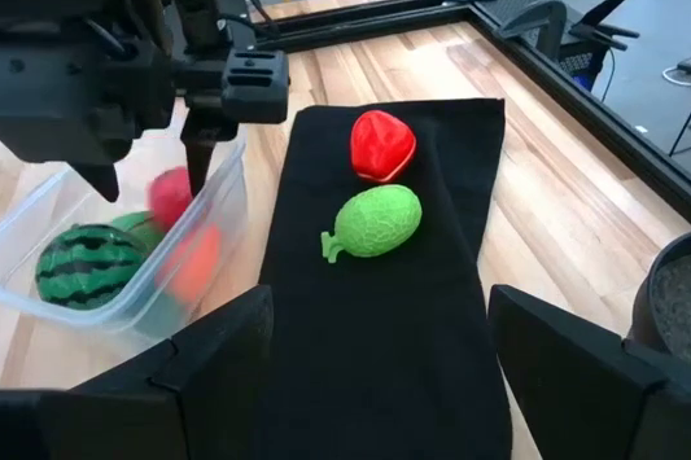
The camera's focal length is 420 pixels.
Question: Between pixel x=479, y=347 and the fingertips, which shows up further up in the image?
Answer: The fingertips

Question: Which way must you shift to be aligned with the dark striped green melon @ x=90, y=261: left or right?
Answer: Left

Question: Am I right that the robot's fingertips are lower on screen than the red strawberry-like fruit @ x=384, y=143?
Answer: Yes

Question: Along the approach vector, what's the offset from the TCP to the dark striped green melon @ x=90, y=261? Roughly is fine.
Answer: Approximately 13 cm

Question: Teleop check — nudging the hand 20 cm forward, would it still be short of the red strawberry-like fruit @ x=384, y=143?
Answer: Yes

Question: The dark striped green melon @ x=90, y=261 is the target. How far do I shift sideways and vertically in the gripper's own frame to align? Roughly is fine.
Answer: Left 16 cm; down 5 cm

